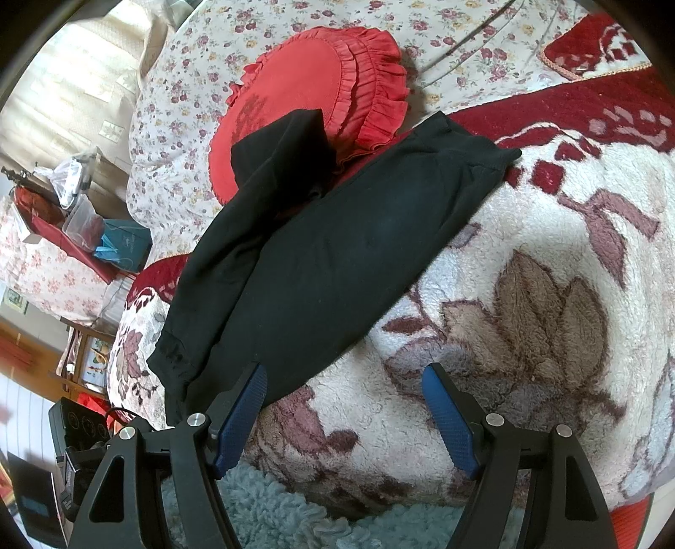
real distance the spot at pixel (275,257) to the spot at pixel (346,331): 14.4 centimeters.
measured depth of the spot at pixel (321,437): 17.6 centimeters.
foreground pick, the spot at pixel (544,403) vs the spot at pixel (290,86): The spot at pixel (544,403).
depth at the spot at pixel (346,331): 18.0 centimeters.
distance the spot at pixel (321,437) to the spot at pixel (290,86): 43.6 centimeters.
the spot at pixel (469,124) depth estimate: 18.8 centimeters.
depth margin the spot at pixel (275,257) over the spot at pixel (315,122): 7.3 centimeters.
